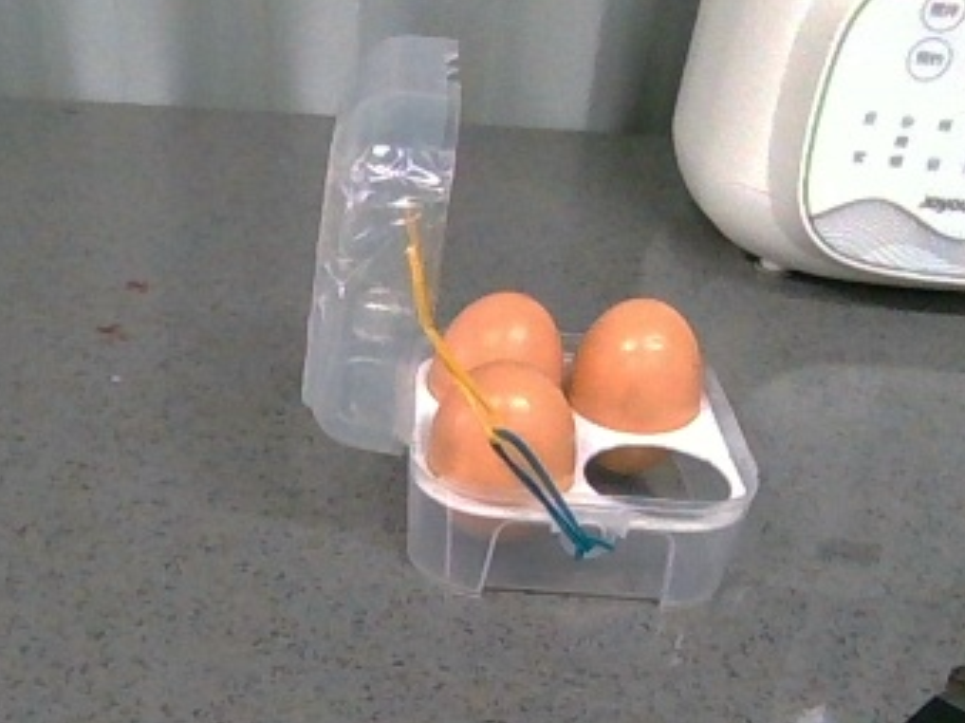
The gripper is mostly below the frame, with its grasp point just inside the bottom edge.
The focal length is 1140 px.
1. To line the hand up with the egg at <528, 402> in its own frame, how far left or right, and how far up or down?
4.2 cm to the right, 7.3 cm down.
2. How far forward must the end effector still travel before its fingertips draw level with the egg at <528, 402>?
Approx. 20.6 cm.
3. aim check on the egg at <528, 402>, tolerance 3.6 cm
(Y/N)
N.
